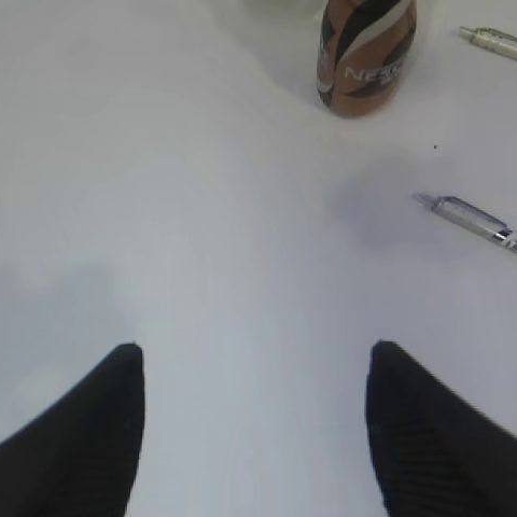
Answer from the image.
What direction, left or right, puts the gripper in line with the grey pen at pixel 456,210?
Confirmed: right.

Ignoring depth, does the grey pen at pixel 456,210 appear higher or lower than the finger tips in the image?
The grey pen at pixel 456,210 is higher in the image.

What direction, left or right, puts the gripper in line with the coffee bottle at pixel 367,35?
Confirmed: right.

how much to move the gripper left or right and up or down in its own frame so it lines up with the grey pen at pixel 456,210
Shift 0.138 m right and 0.037 m down.

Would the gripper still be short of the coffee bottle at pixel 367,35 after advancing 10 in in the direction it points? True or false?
false

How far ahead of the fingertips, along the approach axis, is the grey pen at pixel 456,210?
About 0.243 m along the axis.

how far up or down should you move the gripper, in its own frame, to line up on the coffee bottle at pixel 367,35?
Shift 0.073 m up.

